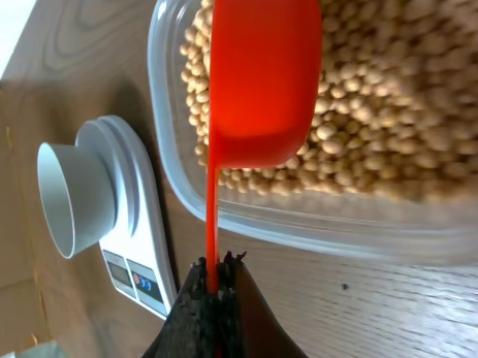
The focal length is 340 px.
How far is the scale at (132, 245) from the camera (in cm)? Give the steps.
Physical span ≈ 22.2 cm
Edges: (105, 117), (150, 312)
Apparent span = √((150 - 105)² + (312 - 117)²) = 200 px
Depth = focal length · physical span / apparent span = 340 · 22.2 / 200 = 37.7 cm
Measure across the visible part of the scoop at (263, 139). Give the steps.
Physical span ≈ 2.9 cm
Edges: (209, 138), (304, 140)
Apparent span = √((304 - 209)² + (140 - 138)²) = 95 px
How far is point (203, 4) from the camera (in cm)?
15.6
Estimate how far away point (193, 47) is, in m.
0.168
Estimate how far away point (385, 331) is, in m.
0.178
